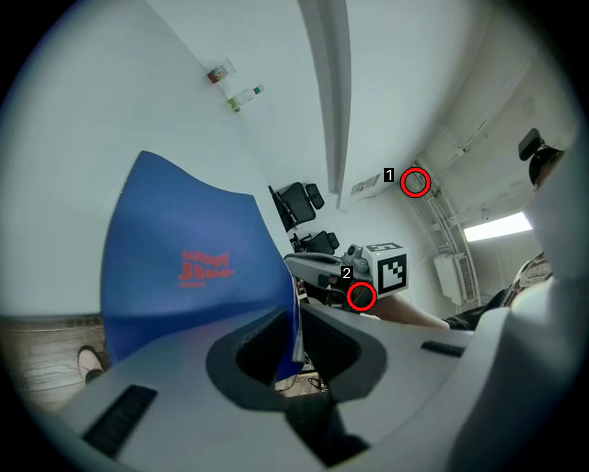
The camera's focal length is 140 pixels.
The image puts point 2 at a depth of 17 cm.
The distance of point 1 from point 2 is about 324 cm.
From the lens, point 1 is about 213 cm away.
